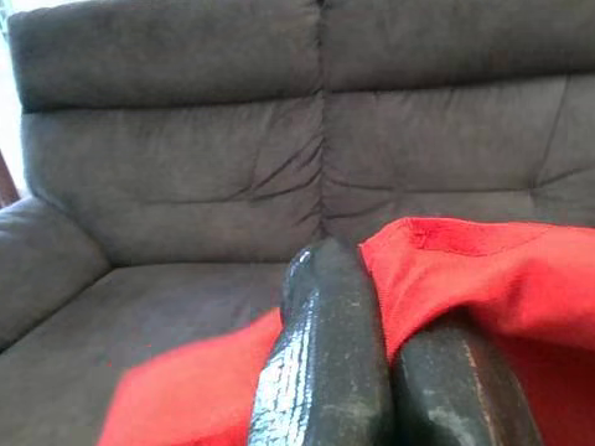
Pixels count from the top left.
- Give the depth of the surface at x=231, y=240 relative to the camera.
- It's about 93.3 centimeters away.
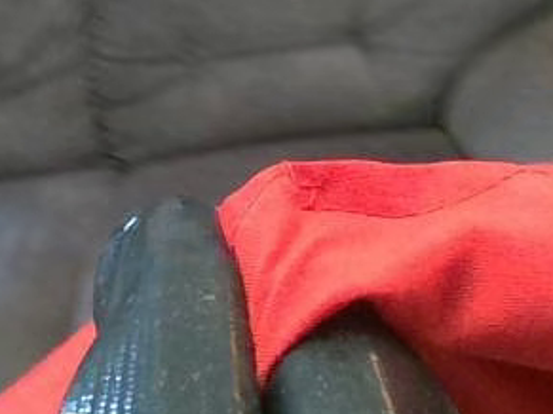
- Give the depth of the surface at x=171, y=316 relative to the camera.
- It's about 6.3 centimeters away.
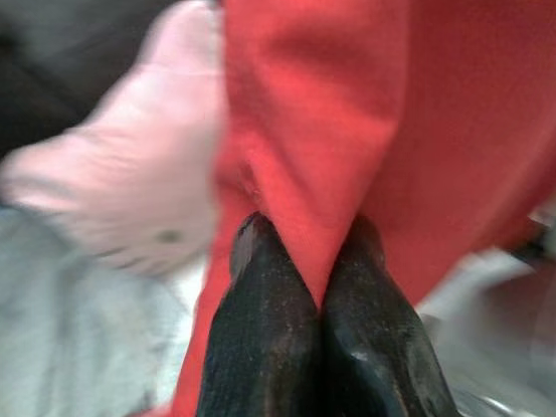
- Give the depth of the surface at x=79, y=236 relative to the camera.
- It's about 63.6 centimeters away.
